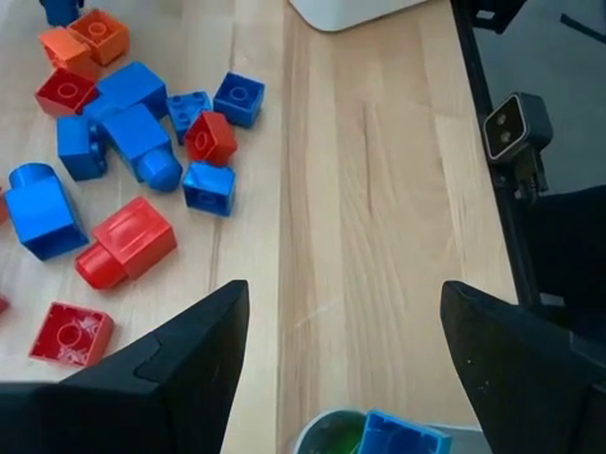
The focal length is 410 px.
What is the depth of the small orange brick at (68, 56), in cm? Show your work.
Physical size ≈ 2.3 cm
Edges: (60, 68), (79, 42)
Size in the image = √((79 - 60)² + (68 - 42)²) = 32 px
Distance from the camera = focal length · physical size / size in the image = 410 · 2.3 / 32 = 29.5 cm
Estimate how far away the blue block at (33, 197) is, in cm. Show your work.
Physical size ≈ 5.9 cm
Edges: (20, 167), (59, 254)
Size in the image = √((59 - 20)² + (254 - 167)²) = 95 px
Distance from the camera = focal length · physical size / size in the image = 410 · 5.9 / 95 = 25.5 cm
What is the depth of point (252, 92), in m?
0.327
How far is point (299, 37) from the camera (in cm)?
38.3
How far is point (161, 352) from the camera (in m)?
0.066
